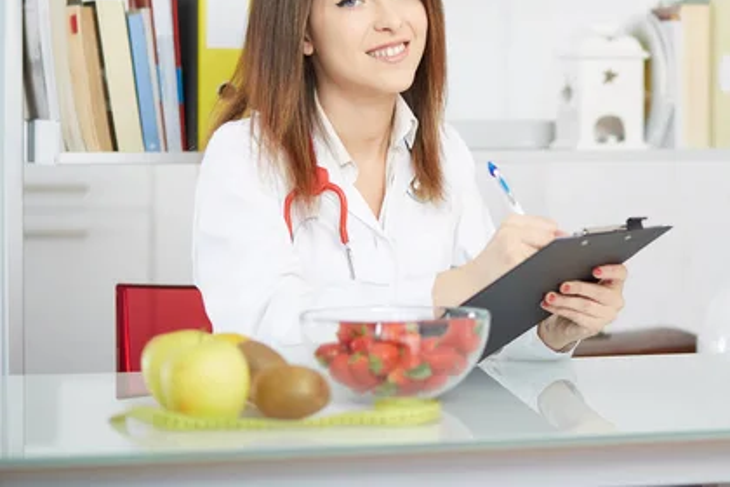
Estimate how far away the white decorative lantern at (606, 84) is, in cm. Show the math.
Opposite edges: (600, 34), (600, 148)
Actual span ≈ 23.2 cm
Apparent span = 148 − 34 = 114 px
Focal length ≈ 1520 px
Distance from the camera = focal length × actual span / apparent span = 1520 × 23.2 / 114 = 309.3 cm
